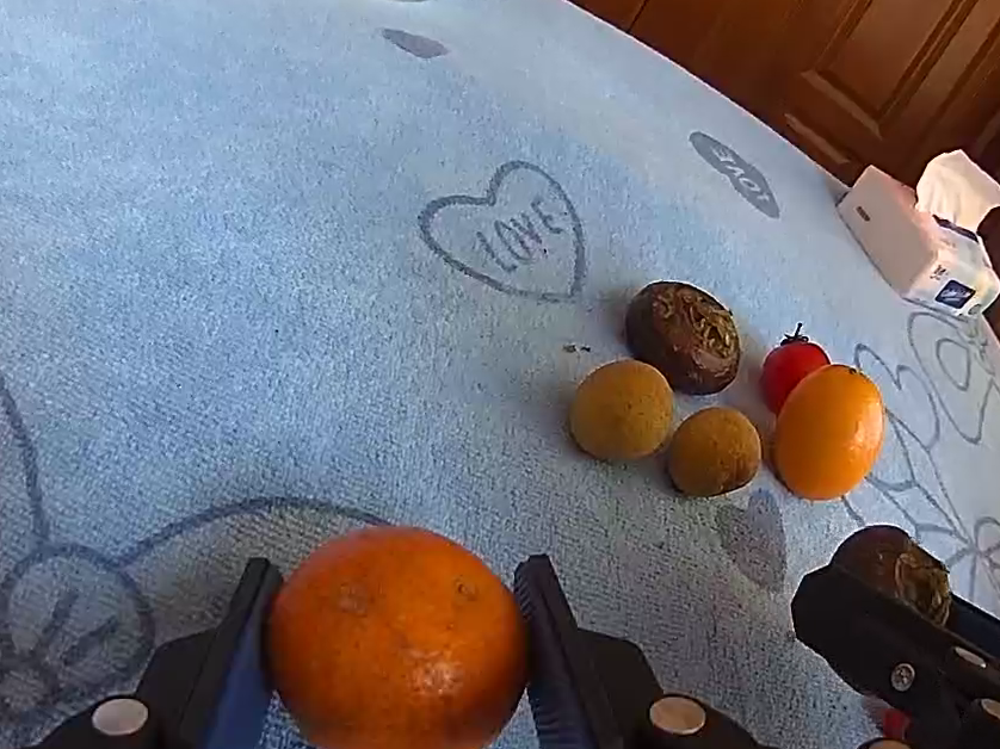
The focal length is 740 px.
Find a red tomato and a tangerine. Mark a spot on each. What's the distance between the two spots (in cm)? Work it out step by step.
Red tomato: pixel (794, 358), depth ≈ 23.5 cm
Tangerine: pixel (395, 637), depth ≈ 9.3 cm
Offset in the image plane ≈ 14.8 cm
Depth offset = 23.5 - 9.3 = 14.2 cm
Straight-line distance = √(offset in the image plane² + depth offset²) = √(14.8² + 14.2²) = 20.5 cm
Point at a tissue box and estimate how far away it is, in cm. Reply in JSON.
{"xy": [932, 260], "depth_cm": 37.9}
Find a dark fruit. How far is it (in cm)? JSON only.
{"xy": [680, 330], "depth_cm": 21.6}
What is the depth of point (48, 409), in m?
0.132
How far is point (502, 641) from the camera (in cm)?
9.9
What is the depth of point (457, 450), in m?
0.170
